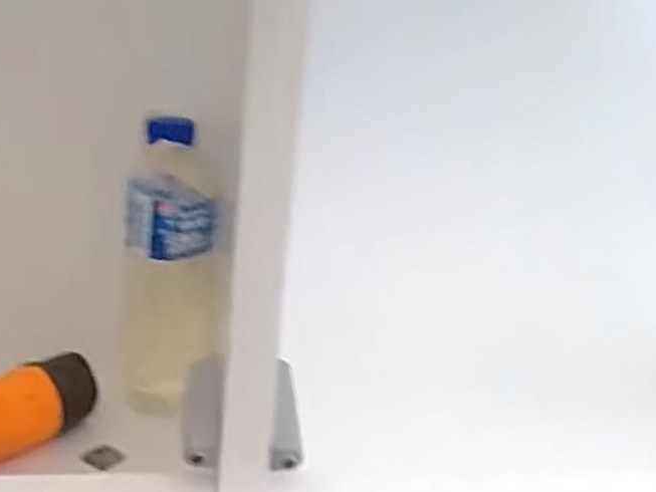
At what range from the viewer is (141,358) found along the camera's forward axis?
0.611 m

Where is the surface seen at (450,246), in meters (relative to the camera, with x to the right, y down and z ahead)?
(0.097, 0.000, 0.632)

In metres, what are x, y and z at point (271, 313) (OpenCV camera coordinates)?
(-0.022, 0.027, 0.316)

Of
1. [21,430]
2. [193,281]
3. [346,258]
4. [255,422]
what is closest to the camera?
[255,422]

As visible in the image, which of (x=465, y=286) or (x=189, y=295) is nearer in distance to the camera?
(x=189, y=295)

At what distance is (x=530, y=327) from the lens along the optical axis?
65.9cm

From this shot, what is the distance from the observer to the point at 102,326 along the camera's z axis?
599mm

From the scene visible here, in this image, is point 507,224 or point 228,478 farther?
point 507,224

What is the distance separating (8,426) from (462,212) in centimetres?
35.2

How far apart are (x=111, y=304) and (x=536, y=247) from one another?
1.094 feet

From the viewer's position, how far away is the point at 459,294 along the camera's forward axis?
0.651m

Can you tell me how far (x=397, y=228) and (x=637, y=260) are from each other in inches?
8.19

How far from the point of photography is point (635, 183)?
0.624 meters

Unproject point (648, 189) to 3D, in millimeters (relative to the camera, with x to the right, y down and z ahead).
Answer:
(256, -45, 628)

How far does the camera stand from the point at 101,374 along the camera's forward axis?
0.620 metres

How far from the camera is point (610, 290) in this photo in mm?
659

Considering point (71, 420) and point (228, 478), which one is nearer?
point (228, 478)

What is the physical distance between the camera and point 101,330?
1.973ft

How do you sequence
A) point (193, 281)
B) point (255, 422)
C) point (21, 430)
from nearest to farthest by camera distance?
point (255, 422), point (21, 430), point (193, 281)

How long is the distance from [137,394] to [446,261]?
0.841ft

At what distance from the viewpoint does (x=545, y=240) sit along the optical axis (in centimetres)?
64.0

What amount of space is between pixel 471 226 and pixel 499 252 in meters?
0.034

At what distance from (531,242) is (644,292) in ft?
0.367
